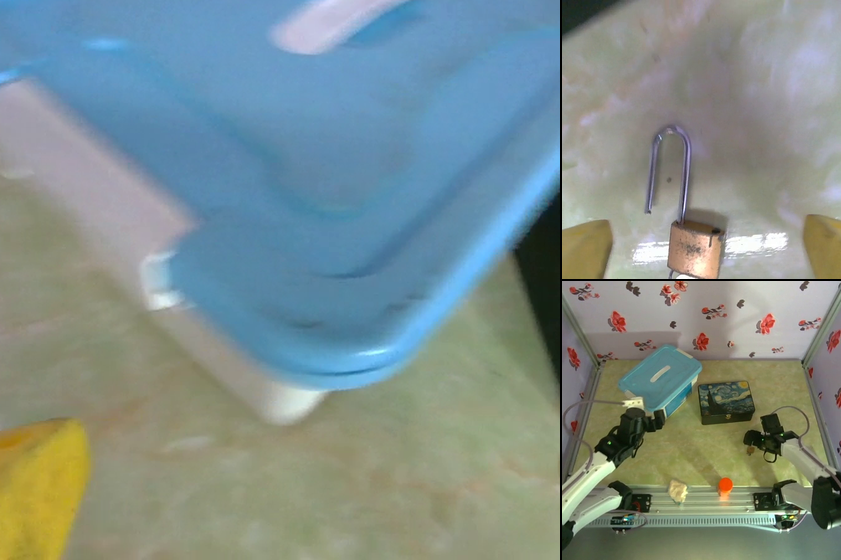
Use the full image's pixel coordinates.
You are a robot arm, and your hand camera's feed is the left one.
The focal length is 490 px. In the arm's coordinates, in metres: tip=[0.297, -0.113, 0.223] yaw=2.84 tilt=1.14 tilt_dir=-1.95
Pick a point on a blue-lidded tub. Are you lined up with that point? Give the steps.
Blue-lidded tub: at (332, 189)
Where the gripper would land if it went straight down: (258, 539)
Gap right in the picture ≈ 0.005 m
Gap up in the picture ≈ 0.088 m
Picture right, in the arm's axes = (cos(yaw), sin(yaw)) = (cos(2.84), sin(2.84)) = (-0.955, 0.297)
Picture up, in the arm's axes = (-sin(yaw), cos(yaw)) = (-0.297, -0.955)
Move = gap right × picture right + gap up × picture up = 0.005 × (-0.955, 0.297) + 0.088 × (-0.297, -0.955) = (-0.031, -0.083) m
Target = tip + move = (0.297, -0.113) + (-0.031, -0.083) = (0.266, -0.196) m
Length of the move = √((-0.031)² + (-0.083)²) = 0.089 m
Lined up (within 0.02 m)? 0.089 ≥ 0.02, so no
